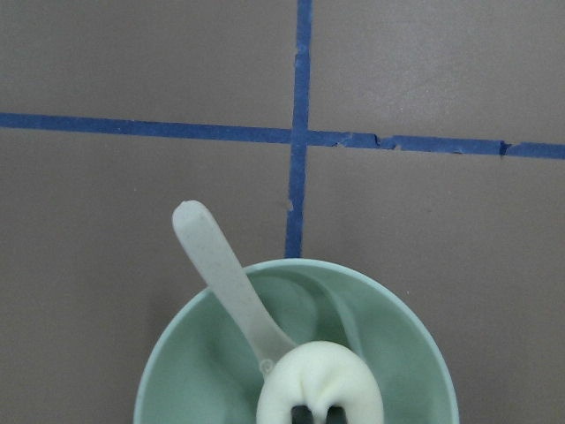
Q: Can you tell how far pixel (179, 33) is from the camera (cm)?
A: 26.9 cm or so.
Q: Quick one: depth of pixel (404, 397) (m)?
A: Approximately 0.197 m.
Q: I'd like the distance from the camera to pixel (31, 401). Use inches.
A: I'd estimate 8.9 in.
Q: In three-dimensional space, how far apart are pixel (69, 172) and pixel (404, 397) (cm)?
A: Roughly 22.9 cm in a straight line.
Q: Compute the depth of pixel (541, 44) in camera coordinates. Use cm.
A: Somewhere near 26.3 cm.
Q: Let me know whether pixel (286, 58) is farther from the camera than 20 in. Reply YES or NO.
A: NO
